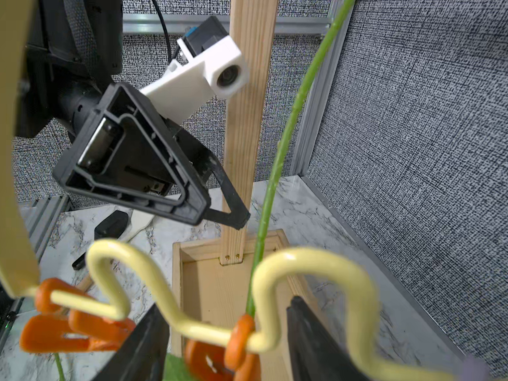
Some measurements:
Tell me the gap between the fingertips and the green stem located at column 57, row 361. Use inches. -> It's 16.0 in.
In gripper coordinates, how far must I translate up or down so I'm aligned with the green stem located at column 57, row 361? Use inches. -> For the arm to point straight at the green stem located at column 57, row 361, its up/down shift in the gripper's own frame is 11.2 in down.
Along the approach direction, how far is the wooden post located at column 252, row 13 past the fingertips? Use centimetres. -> The wooden post located at column 252, row 13: 21.5 cm.
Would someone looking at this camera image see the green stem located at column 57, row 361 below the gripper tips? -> Yes.
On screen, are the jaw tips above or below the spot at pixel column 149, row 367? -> The jaw tips appear above the spot at pixel column 149, row 367 in the picture.
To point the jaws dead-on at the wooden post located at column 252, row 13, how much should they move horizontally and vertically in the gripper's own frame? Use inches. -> The gripper should go 1.0 in right and 5.5 in up.
